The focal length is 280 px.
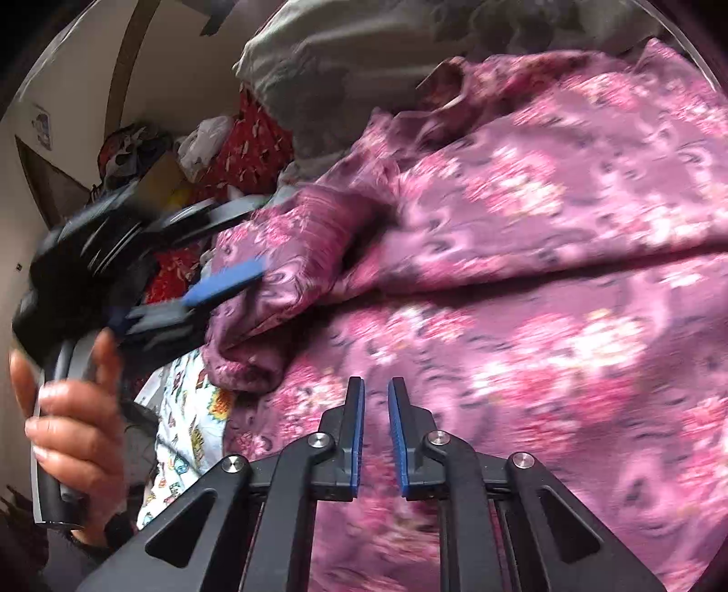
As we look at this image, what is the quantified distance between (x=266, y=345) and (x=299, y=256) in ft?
0.216

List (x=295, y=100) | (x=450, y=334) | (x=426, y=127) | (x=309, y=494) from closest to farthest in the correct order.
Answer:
(x=309, y=494)
(x=450, y=334)
(x=426, y=127)
(x=295, y=100)

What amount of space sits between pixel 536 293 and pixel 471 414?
0.060 metres

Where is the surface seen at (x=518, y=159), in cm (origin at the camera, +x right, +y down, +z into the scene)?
(9.3, -9.2, 13.5)

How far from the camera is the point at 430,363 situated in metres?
0.129

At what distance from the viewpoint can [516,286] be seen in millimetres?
117

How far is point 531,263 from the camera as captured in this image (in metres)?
0.109

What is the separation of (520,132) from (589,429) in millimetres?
174

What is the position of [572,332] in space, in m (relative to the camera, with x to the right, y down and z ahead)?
(0.083, 0.009, 0.090)

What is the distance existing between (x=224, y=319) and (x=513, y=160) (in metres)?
0.214

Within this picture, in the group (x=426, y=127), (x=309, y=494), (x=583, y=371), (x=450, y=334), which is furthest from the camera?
(x=426, y=127)

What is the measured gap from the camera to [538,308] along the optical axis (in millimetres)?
106

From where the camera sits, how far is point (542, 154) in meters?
0.124

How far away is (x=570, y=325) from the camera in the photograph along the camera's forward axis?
9.2 cm

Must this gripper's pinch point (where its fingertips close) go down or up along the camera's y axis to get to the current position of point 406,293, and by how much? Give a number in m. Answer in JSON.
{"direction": "up", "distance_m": 0.046}

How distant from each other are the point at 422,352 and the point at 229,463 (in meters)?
0.100

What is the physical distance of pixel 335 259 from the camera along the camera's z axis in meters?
0.175

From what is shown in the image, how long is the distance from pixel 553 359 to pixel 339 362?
117mm

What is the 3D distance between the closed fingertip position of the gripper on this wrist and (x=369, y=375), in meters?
0.018

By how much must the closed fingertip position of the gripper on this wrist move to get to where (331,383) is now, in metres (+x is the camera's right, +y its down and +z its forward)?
(-0.022, 0.007, 0.032)

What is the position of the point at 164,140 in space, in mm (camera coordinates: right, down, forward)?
(-740, -620, 686)

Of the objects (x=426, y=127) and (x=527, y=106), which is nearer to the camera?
(x=527, y=106)

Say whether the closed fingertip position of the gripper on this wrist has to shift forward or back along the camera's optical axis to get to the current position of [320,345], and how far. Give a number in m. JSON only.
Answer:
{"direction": "forward", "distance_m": 0.055}

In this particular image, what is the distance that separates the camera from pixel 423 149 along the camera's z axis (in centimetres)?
19.2

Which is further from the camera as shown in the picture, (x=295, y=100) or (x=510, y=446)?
(x=295, y=100)

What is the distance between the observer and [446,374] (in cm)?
12.0

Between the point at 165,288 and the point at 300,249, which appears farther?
the point at 165,288
